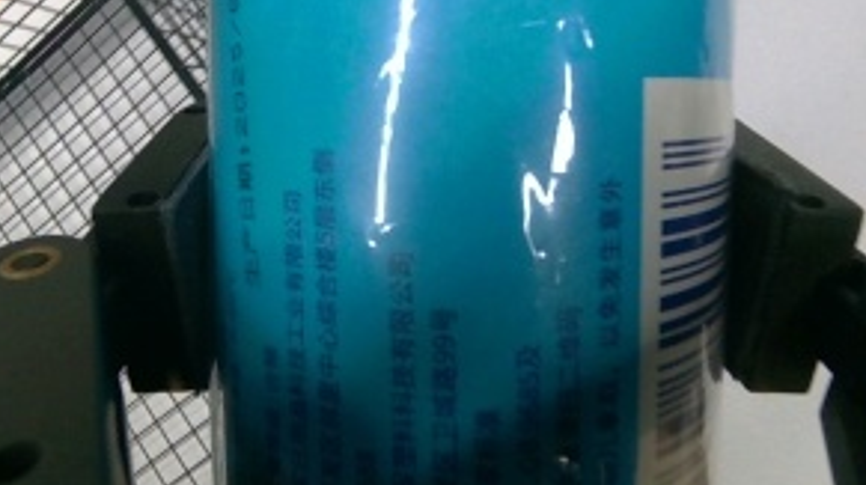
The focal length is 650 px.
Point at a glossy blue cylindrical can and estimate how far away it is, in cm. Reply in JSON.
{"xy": [471, 120], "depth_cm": 6.2}
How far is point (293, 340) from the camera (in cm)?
6.8
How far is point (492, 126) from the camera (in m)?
0.063
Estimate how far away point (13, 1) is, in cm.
29.6
